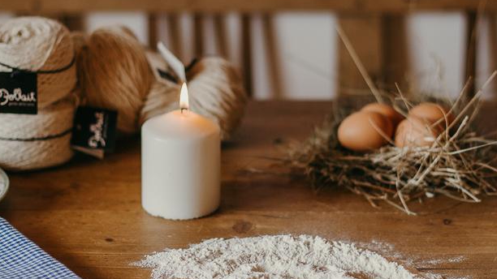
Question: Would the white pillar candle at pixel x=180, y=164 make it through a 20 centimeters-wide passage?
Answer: yes

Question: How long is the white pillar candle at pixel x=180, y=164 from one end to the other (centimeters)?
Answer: 11.2 centimeters

